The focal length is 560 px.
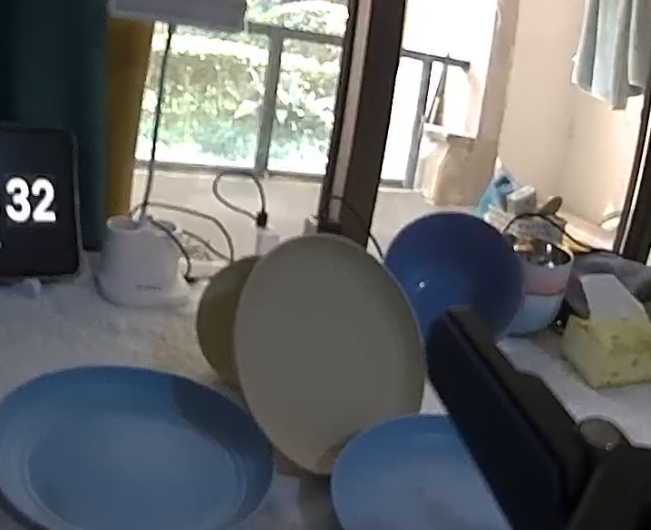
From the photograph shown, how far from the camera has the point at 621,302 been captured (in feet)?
1.968

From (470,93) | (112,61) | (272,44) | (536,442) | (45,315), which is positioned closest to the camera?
(536,442)

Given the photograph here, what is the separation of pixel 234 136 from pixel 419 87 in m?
0.912

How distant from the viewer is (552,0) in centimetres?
237.6

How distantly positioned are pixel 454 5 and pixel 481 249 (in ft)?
7.095

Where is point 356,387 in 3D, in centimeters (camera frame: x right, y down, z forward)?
(2.8, 10.0, 44.7)

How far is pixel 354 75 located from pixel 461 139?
70.27 inches

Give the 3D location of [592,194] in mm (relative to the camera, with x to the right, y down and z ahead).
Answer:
(1381, -285, 2603)

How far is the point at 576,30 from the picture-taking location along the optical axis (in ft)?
8.142

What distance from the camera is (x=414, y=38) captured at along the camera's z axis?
2.403m

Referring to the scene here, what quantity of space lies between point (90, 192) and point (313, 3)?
1835 millimetres

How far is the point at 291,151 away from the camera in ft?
7.718

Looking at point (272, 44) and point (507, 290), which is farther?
point (272, 44)

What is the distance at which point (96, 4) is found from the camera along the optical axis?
19.68 inches

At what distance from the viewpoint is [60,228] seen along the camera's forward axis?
0.564 metres

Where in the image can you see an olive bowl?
[222, 321]

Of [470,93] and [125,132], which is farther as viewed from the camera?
[470,93]

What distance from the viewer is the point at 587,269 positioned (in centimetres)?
75.4
